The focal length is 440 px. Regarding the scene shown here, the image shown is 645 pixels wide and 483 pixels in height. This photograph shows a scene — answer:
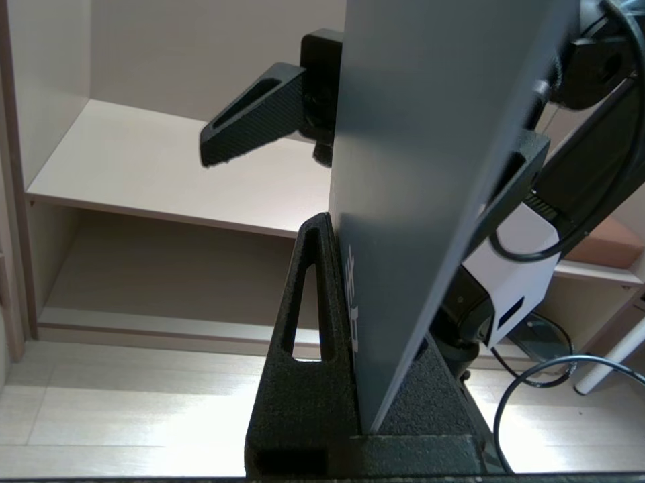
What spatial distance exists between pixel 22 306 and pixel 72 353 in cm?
15.4

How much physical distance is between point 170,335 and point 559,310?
131.2cm

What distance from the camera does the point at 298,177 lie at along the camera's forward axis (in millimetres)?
1091

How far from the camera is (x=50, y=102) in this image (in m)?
0.778

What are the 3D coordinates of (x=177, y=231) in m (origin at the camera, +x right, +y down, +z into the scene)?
(-0.431, -0.030, 1.270)

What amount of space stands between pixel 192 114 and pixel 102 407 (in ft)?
2.406

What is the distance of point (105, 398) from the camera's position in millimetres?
884

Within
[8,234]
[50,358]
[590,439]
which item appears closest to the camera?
[8,234]

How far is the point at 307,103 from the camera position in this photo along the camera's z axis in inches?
8.21

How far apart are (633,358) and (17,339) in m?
1.945

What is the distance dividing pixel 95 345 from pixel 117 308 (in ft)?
0.311

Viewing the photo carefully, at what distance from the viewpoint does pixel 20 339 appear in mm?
857

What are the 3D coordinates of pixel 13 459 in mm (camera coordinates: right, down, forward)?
(-562, 398, 744)

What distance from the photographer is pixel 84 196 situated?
2.531ft

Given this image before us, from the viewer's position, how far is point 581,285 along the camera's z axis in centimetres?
149.5

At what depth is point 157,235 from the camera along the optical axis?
48.34 inches

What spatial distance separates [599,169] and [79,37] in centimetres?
99.2

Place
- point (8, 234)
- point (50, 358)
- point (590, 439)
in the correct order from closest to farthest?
1. point (8, 234)
2. point (50, 358)
3. point (590, 439)

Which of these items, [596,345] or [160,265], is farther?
[596,345]

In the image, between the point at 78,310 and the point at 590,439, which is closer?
the point at 78,310

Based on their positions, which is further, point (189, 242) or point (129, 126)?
point (189, 242)

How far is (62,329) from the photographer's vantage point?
3.038ft

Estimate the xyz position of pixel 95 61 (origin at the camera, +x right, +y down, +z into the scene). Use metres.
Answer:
(-0.542, -0.430, 1.006)
